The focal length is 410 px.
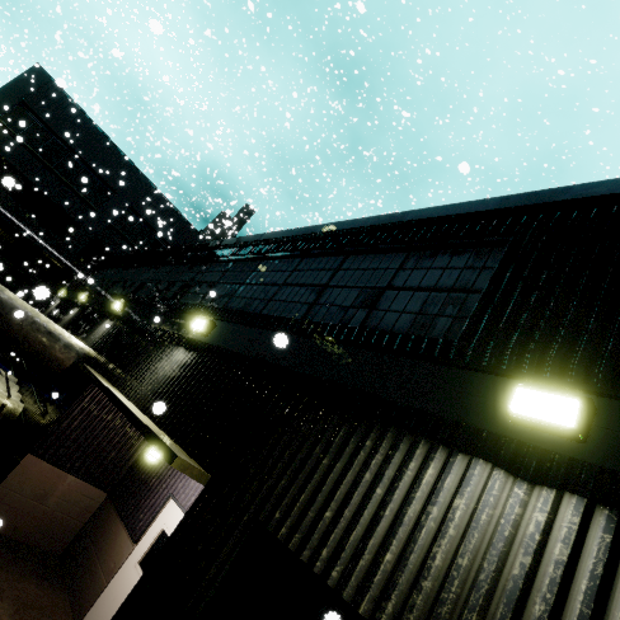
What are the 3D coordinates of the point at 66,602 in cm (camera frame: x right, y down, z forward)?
(-455, 548, 772)

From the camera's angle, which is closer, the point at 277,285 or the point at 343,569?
the point at 343,569

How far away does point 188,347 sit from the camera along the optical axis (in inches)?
291

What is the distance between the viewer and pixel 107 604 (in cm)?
718

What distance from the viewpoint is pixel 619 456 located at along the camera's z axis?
241 centimetres

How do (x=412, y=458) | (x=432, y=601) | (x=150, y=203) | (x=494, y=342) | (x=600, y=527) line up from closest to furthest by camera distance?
(x=600, y=527)
(x=432, y=601)
(x=412, y=458)
(x=494, y=342)
(x=150, y=203)

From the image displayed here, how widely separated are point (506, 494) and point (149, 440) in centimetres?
395

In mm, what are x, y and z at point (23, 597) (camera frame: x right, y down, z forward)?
(-4893, 4924, 7072)

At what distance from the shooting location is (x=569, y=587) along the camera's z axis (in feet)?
7.05

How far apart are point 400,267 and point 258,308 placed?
279 centimetres

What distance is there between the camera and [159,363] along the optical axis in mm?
7686

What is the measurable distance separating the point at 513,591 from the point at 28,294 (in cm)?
2973

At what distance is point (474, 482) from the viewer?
2817 mm

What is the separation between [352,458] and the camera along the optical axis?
3.58 m

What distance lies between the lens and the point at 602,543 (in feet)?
7.18

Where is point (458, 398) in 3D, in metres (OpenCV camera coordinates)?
(1.23, 0.73, 3.35)

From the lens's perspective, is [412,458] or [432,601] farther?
[412,458]

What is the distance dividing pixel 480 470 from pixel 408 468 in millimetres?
565

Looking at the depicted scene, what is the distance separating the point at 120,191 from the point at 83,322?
678 inches

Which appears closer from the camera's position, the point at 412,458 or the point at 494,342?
the point at 412,458

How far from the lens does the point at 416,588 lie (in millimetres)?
2589

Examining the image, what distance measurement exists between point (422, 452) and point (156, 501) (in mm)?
7000

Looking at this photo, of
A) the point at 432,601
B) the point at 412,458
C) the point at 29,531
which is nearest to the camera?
the point at 432,601
